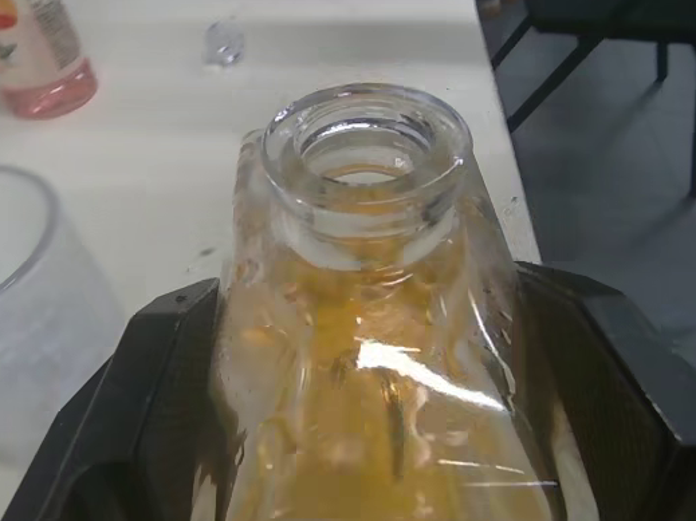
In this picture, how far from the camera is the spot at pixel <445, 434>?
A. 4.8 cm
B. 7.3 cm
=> B
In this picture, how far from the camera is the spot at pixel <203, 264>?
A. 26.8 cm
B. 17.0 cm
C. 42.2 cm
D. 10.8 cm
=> A
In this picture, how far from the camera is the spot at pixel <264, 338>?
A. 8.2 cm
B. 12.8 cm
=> A
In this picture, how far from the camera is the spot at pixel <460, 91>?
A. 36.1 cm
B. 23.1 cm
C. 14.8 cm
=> A
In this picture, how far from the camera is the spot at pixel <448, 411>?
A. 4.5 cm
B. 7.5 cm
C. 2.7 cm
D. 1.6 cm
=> B
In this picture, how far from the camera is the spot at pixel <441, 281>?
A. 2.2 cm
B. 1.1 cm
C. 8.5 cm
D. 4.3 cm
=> C
